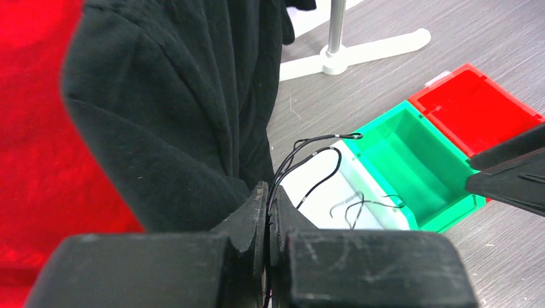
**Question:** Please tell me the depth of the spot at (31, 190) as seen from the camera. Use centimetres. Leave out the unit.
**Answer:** 23.0

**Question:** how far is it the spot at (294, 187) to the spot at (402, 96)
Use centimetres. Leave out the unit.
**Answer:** 27.2

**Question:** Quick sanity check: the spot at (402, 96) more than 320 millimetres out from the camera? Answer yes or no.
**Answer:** yes

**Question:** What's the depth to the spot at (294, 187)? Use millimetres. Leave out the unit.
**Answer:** 446

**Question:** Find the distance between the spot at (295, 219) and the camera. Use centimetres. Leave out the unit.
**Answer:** 9.4

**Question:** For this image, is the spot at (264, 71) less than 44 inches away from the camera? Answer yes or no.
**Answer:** yes

